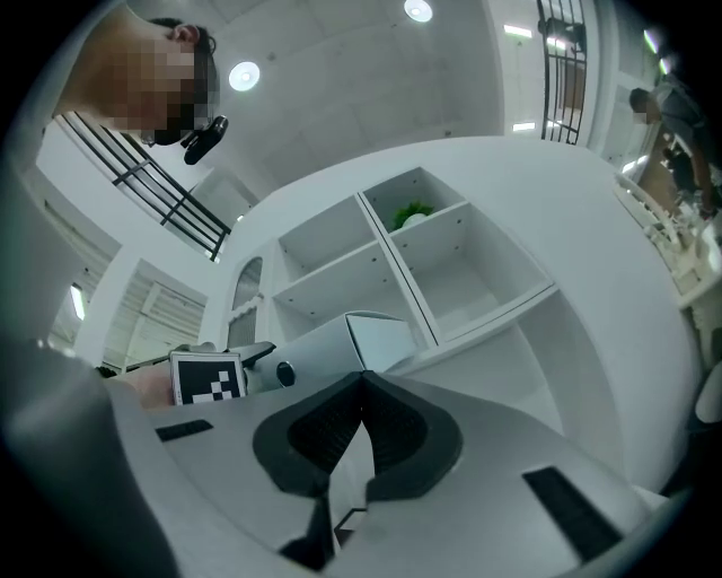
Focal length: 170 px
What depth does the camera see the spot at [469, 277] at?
21.3 in

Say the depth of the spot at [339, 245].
31.4 in

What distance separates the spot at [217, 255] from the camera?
70.5 in

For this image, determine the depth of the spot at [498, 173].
26.6 in

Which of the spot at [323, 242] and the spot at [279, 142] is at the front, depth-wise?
the spot at [323, 242]

